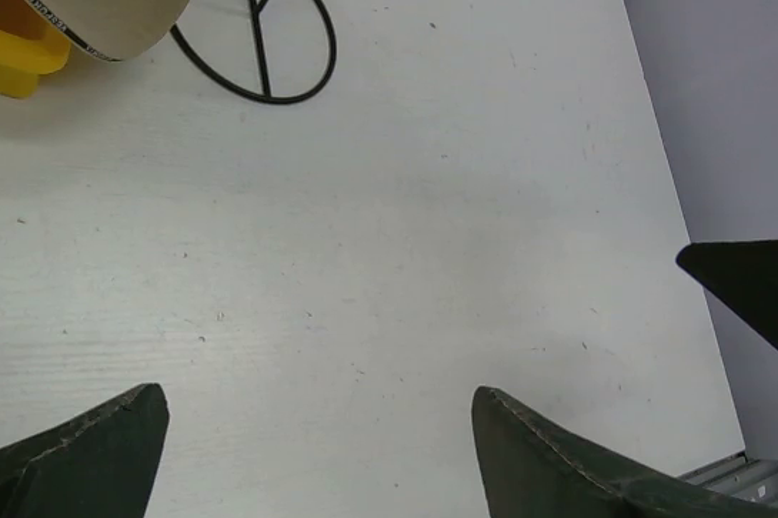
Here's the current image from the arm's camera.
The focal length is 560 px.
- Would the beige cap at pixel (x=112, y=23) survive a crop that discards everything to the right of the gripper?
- yes
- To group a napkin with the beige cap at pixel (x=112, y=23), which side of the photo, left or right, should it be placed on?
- left
